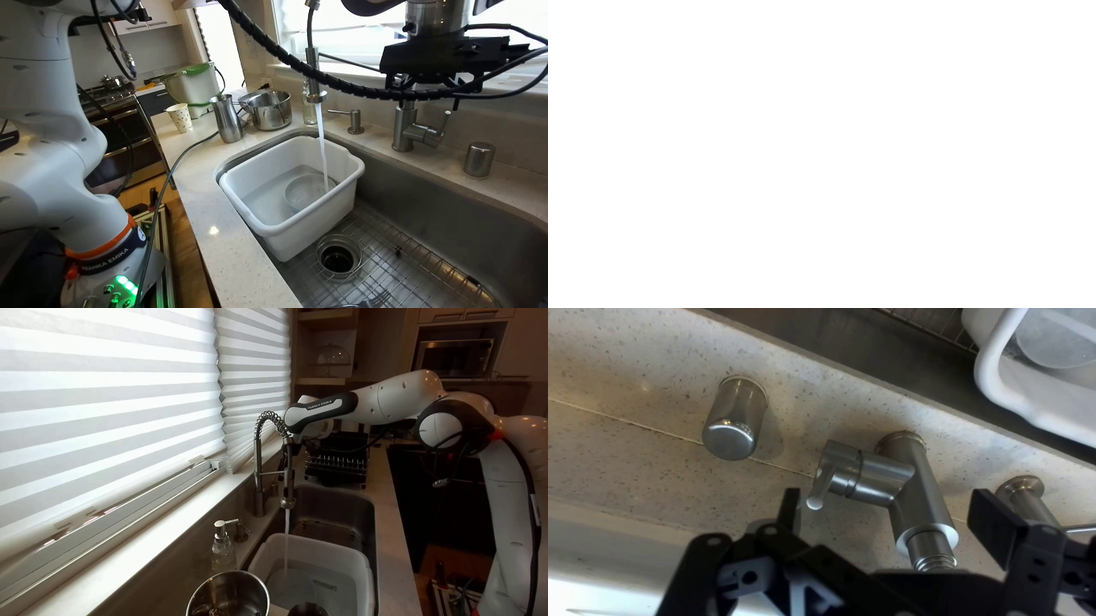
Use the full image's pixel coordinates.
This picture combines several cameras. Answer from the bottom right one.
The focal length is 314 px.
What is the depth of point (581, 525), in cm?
22.3
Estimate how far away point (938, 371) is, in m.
0.397
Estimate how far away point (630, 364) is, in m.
0.272
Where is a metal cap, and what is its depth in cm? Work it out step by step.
Location: (732, 422)
Endpoints: (710, 409), (760, 428)
Span in pixels = sqrt((760 - 710)**2 + (428 - 409)**2) = 53 px
True span ~ 4.1 cm
Distance from the camera = focal length * true span / span in pixels = 314 * 4.1 / 53 = 24.3 cm
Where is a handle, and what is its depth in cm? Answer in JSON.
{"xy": [820, 488], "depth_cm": 22.0}
